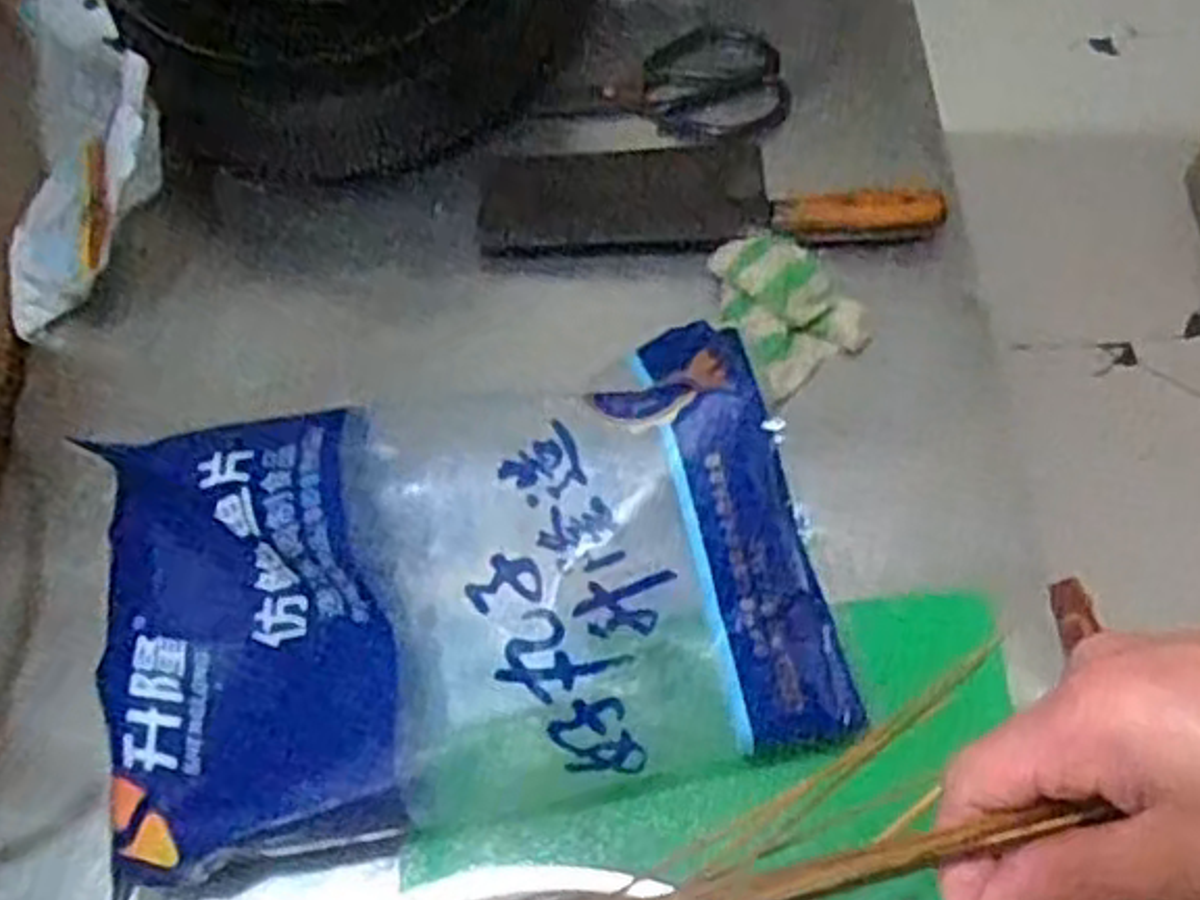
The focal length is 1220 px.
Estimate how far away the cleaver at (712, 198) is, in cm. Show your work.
Edges: (476, 216), (947, 198)
Physical size ~ 32.1 cm
Size in pixels = sqrt((947 - 476)**2 + (216 - 198)**2) = 471 px
Depth = focal length * physical size / size in pixels = 1220 * 32.1 / 471 = 83.1 cm
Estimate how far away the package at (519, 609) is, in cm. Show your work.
Edges: (96, 682), (807, 540)
Physical size ~ 37.1 cm
Size in pixels = sqrt((807 - 96)**2 + (682 - 540)**2) = 725 px
Depth = focal length * physical size / size in pixels = 1220 * 37.1 / 725 = 62.4 cm
